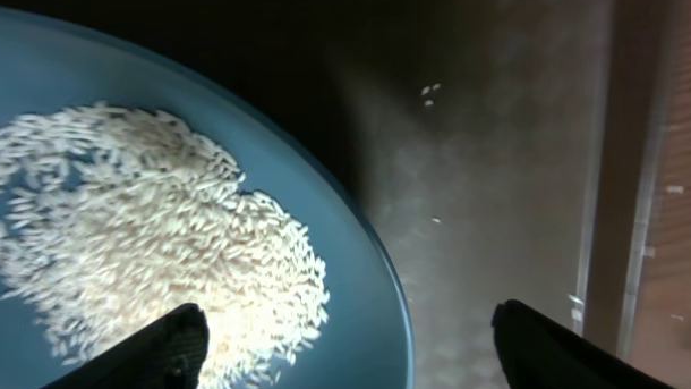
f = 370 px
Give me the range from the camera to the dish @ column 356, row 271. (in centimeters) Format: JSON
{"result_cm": 13.2}
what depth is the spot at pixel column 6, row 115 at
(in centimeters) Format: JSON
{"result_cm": 11.8}
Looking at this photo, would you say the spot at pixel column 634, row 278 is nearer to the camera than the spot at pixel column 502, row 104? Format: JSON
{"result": false}
